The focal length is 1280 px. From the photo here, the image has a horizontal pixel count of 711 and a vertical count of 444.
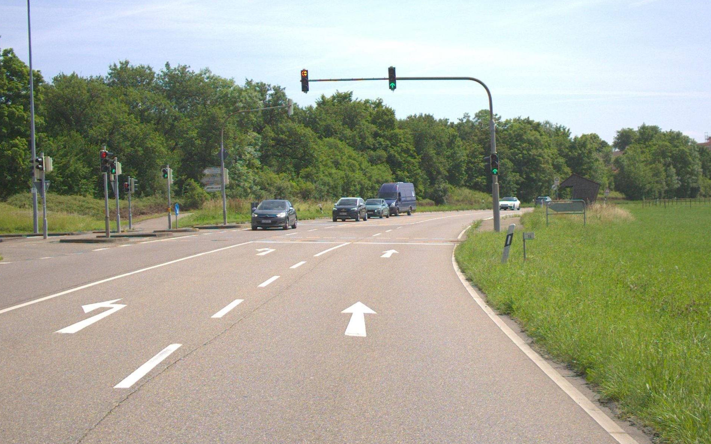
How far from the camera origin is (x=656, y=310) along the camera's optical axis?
1570 cm

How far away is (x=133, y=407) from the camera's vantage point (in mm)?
9445

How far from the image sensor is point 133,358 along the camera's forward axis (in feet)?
40.2

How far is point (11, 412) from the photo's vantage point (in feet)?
30.4

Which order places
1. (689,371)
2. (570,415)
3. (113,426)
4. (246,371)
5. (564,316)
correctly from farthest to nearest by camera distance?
(564,316) > (246,371) > (689,371) > (570,415) > (113,426)

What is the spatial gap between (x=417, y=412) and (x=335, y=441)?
4.17ft

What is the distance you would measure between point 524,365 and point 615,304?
10.7 ft

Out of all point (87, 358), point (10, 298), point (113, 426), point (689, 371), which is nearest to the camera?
point (113, 426)

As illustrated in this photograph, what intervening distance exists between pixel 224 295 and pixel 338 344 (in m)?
6.68

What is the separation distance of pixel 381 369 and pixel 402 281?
12540 millimetres

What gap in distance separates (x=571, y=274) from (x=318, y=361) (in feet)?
33.0

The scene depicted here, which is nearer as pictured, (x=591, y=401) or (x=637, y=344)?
(x=591, y=401)

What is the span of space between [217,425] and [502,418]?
6.60 feet

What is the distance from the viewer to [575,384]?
1095cm

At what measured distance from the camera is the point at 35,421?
8809 millimetres

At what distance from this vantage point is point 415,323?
53.0ft

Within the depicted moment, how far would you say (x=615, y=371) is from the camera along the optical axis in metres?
10.5

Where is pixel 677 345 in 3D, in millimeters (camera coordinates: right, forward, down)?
(2807, 11189, 1067)

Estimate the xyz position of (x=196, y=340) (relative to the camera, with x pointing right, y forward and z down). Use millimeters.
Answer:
(-1713, 13822, 1265)

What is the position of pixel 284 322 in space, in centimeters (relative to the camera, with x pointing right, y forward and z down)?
(-89, 1606, 125)

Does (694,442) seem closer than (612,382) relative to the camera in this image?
Yes

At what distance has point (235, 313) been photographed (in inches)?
673

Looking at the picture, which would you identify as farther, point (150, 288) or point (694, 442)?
point (150, 288)
